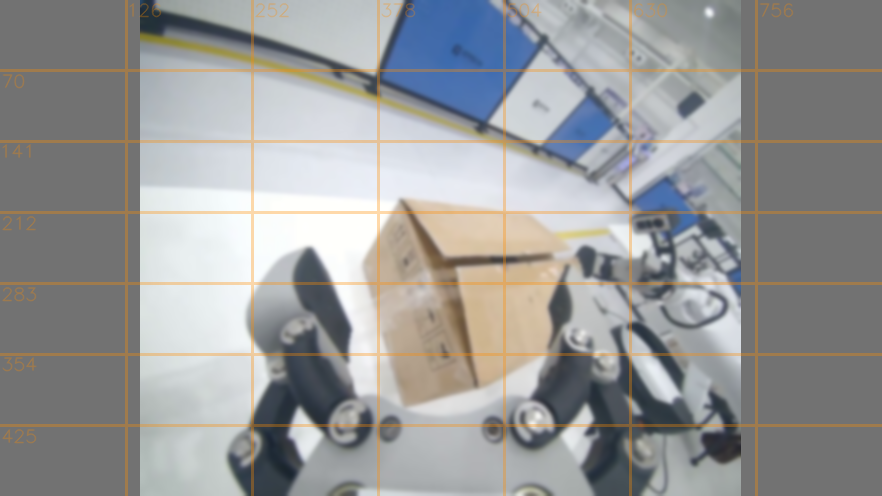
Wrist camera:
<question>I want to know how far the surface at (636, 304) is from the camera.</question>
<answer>approx. 8.6 ft</answer>
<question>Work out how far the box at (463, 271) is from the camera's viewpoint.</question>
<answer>approx. 0.9 ft</answer>
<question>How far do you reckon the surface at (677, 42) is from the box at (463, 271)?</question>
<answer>approx. 23.5 ft</answer>
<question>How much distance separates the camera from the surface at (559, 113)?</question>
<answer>approx. 11.3 ft</answer>
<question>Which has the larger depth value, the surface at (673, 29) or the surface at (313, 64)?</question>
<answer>the surface at (673, 29)</answer>
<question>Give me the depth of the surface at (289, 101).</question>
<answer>approx. 5.2 ft</answer>
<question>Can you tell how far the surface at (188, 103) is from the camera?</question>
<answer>approx. 3.9 ft</answer>
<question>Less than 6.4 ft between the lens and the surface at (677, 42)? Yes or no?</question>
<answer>no</answer>
